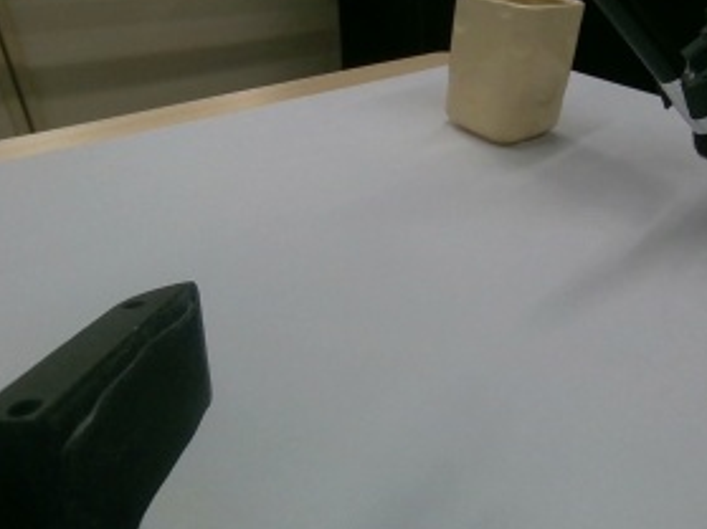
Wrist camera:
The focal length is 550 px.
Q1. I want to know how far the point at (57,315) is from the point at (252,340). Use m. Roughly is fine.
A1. 0.09 m

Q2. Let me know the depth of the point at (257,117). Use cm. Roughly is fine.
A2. 48 cm

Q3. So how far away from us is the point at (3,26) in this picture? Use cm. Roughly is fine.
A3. 129 cm

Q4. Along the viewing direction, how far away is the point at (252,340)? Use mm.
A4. 256 mm

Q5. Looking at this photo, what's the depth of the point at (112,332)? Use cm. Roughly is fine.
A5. 8 cm

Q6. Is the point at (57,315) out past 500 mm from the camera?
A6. no

